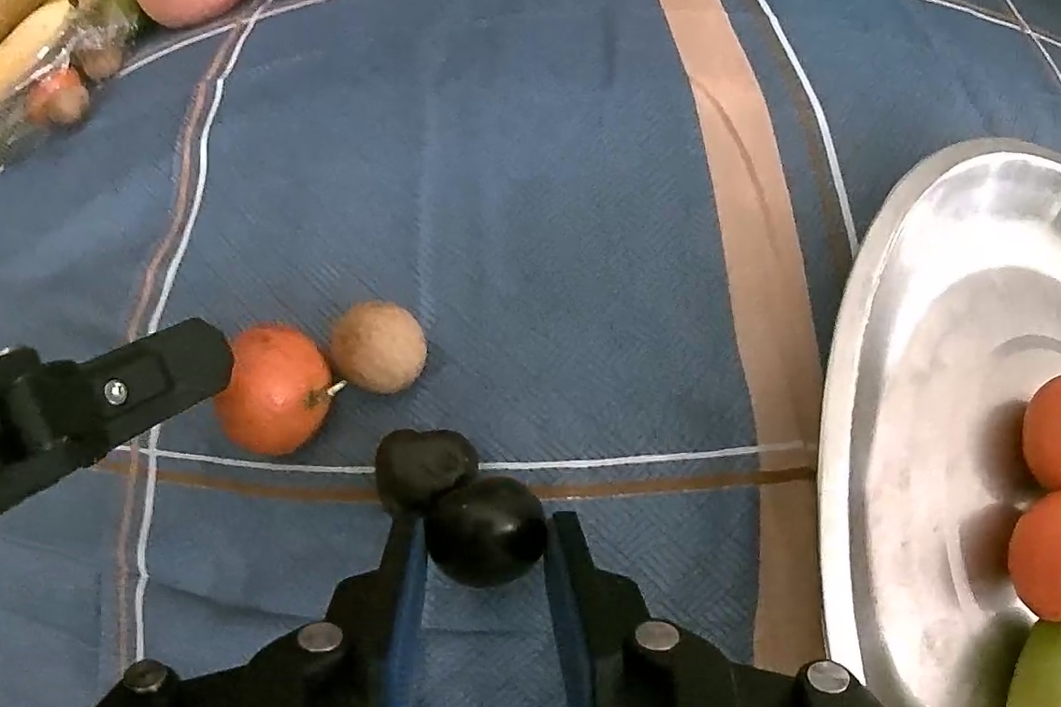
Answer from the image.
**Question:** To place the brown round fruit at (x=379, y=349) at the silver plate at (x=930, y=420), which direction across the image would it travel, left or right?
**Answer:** right

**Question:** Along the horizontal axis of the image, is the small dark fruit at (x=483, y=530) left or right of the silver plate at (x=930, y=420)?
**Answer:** left

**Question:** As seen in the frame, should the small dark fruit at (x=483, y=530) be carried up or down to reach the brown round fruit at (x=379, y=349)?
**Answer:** up

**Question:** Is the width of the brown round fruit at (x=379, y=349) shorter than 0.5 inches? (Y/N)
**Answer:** N

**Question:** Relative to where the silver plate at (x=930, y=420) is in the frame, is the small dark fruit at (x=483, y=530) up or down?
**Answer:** down

